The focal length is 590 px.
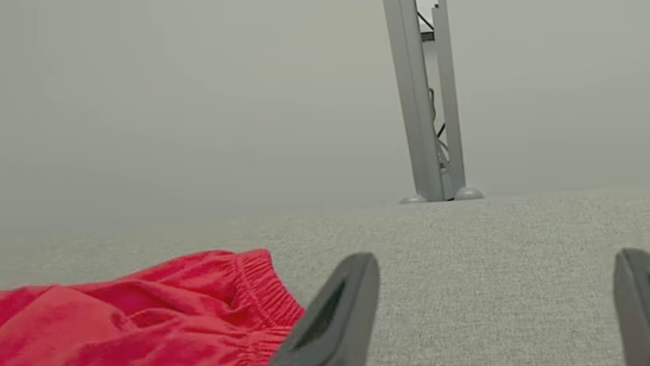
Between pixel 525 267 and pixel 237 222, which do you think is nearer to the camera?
pixel 525 267

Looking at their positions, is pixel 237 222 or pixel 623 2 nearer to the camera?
pixel 237 222

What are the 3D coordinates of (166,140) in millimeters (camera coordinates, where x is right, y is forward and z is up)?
(-186, 801, 52)

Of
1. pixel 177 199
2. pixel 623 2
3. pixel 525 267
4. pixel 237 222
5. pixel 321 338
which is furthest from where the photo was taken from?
pixel 177 199

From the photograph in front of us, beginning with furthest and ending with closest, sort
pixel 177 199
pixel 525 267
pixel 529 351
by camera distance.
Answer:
pixel 177 199 → pixel 525 267 → pixel 529 351

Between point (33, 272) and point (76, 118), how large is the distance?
389 mm

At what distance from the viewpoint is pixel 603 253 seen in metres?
0.33

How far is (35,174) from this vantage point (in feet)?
2.84

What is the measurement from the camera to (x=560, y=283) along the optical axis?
1.010 ft

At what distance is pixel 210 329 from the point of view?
0.927 ft

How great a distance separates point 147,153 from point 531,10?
1.647ft

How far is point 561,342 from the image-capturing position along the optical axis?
26.5 cm

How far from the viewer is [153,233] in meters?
0.50

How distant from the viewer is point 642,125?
64.6 centimetres

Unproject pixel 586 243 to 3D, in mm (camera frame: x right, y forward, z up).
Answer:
(161, 346, -39)

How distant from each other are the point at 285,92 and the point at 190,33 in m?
0.12

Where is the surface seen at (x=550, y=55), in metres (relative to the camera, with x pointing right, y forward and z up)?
(0.255, 0.640, 0.147)

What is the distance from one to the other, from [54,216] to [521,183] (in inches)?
24.21

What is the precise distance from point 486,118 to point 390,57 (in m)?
0.14

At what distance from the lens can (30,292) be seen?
338mm

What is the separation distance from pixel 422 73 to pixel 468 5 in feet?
0.31

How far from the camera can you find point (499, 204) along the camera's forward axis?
42.3cm

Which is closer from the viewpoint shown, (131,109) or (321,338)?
(321,338)
